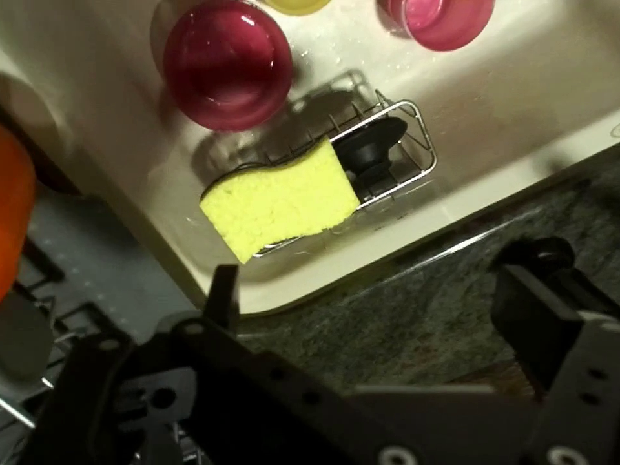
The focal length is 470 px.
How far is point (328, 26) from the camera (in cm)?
47.1
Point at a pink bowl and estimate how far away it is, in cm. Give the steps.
Location: (229, 70)
Endpoints: (163, 65), (292, 65)
Size in pixels = 292 - 163 = 129 px
True size ≈ 12.4 cm
Distance = focal length × true size / size in pixels = 470 × 12.4 / 129 = 45.2 cm
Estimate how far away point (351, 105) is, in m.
0.511
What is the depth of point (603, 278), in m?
0.383
